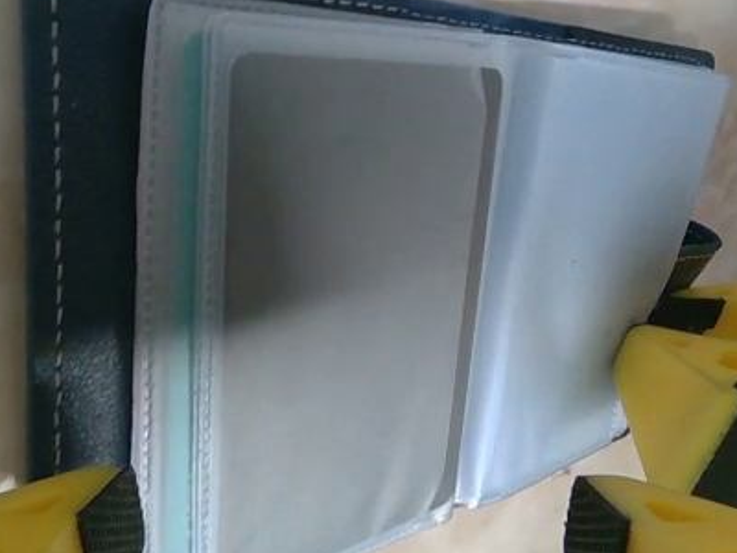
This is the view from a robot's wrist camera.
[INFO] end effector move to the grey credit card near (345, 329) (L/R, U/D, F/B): left 0.002 metres, up 0.008 metres and forward 0.030 metres
